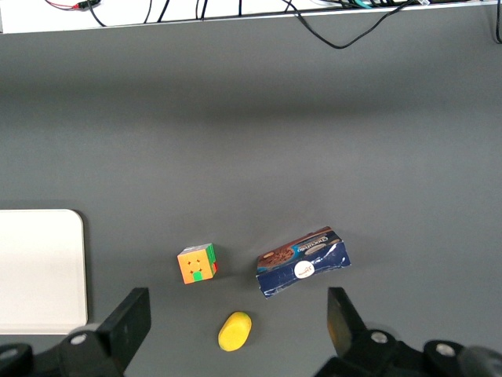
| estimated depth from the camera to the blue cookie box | 509 millimeters |
